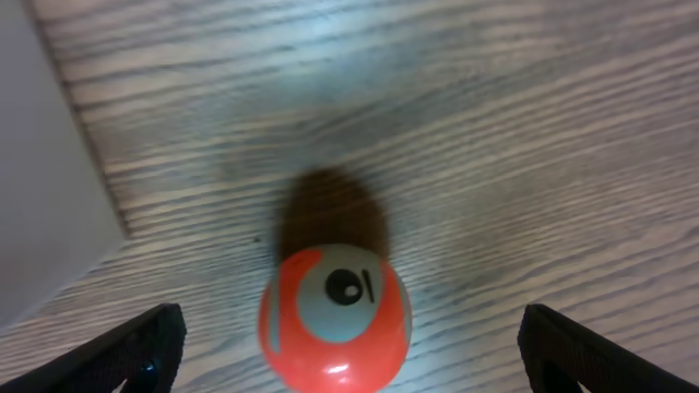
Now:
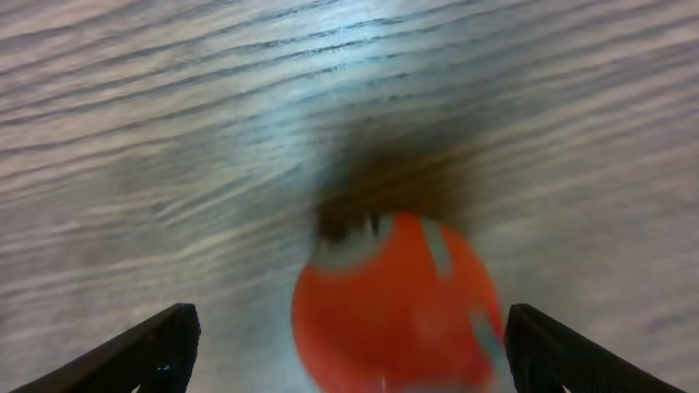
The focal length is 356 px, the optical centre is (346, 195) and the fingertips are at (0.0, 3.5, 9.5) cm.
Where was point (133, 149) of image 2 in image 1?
[286, 69]
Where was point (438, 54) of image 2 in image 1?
out of view
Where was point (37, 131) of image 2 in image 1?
[195, 49]
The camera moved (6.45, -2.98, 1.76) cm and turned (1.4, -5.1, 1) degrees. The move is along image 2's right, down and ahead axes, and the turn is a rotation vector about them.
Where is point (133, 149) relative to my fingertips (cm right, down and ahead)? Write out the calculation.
In image 1: (286, 69)
Lens distortion: small
Without the rotation = (286, 69) rotated by (-1.4, 5.1, -1) degrees = (316, 81)
Parallax in x = 316 - 133 = 183 px
Pixels from centre = 316 - 346 = -30 px
Depth = (focal length * move right - pixels from centre * move ahead) / parallax = (356 * 6.45 - (-30) * 1.76) / 183 = (2296.2 - (-52.8)) / 183 = 2349 / 183 = 12.8 cm
Right of the camera = (x - centre x) * depth / focal length = (133 - 346) * 12.8 / 356 = -7.7 cm
Down from the camera = (y - centre y) * depth / focal length = (149 - 195) * 12.8 / 356 = -1.7 cm
From the fingertips = (right, down, depth) - fingertips = (-7.7, -1.7, 12.8) - (0.0, 3.5, 9.5) = (-7.7, -5.2, 3.3) cm
If I closed now, would that point be between the fingertips? no
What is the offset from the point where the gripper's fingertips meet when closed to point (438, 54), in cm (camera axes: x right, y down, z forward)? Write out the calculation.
In image 1: out of view, so can't triangulate
Depth ~ 11.4 cm
Right of the camera = (x - centre x) * depth / focal length = (438 - 346) * 11.4 / 356 = 2.9 cm
Down from the camera = (y - centre y) * depth / focal length = (54 - 195) * 11.4 / 356 = -4.5 cm
From the fingertips = (right, down, depth) - fingertips = (2.9, -4.5, 11.4) - (0.0, 3.5, 9.5) = (2.9, -8.0, 1.9) cm
If I closed now, would that point be between the fingertips? no
